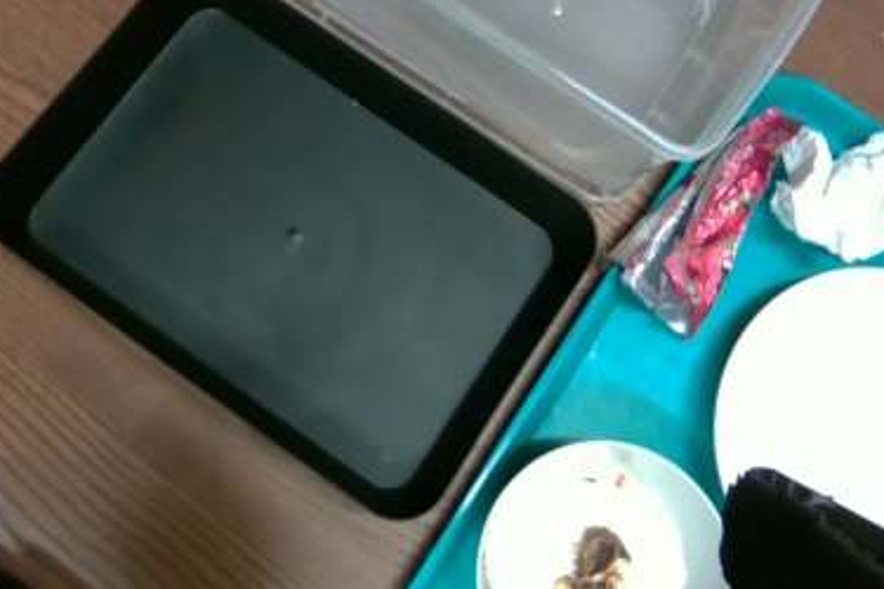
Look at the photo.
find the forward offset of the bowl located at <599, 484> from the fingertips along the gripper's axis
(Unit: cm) 21.8 centimetres.
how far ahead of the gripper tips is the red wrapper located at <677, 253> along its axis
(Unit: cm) 28.3 centimetres.
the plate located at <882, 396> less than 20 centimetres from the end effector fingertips No.
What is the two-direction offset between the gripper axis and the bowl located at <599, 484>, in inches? Right: 4.7 inches, down: 8.3 inches.
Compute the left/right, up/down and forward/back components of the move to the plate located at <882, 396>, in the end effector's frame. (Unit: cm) Right: 28.0 centimetres, down: 18.9 centimetres, forward: 25.8 centimetres.
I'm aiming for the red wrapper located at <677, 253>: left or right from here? Right.
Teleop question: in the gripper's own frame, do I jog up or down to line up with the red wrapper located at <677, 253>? Down.
